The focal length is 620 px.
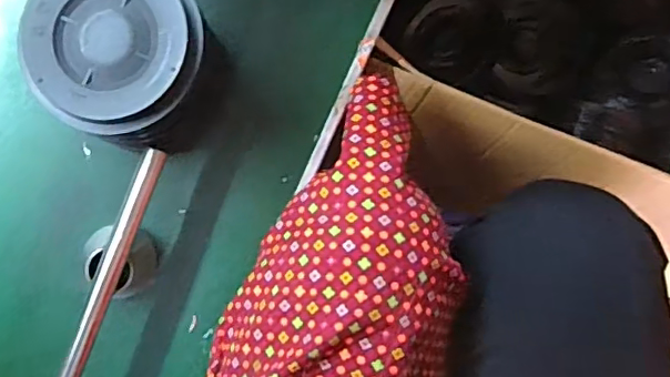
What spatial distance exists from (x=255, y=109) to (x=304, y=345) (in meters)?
0.210

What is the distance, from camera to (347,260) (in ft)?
1.422

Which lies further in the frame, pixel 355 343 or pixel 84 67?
pixel 355 343

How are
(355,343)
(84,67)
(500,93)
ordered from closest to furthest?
1. (84,67)
2. (355,343)
3. (500,93)

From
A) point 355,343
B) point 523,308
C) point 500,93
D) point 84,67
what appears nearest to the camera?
point 84,67

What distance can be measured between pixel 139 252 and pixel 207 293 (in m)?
0.069

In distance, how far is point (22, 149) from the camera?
1.644 ft

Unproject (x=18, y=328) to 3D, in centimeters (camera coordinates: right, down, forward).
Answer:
(-27.5, 12.2, 51.4)

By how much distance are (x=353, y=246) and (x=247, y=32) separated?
0.215m

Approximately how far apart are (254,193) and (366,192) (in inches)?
4.64

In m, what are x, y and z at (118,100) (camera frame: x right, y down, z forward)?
(-0.141, -0.058, 0.391)

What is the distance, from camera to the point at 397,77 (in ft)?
1.901

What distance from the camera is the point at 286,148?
54.3cm

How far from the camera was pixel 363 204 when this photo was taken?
1.477ft

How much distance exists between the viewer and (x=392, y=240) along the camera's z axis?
17.29 inches

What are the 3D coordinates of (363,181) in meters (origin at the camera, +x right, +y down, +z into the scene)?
(0.019, -0.006, 0.458)

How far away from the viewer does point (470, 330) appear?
0.519m

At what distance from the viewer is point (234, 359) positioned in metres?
0.472

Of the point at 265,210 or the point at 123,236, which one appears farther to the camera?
the point at 265,210

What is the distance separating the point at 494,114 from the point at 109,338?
399 millimetres

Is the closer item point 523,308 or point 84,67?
point 84,67

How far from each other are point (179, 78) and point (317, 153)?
0.563 feet

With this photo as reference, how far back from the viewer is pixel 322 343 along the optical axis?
42.2 cm
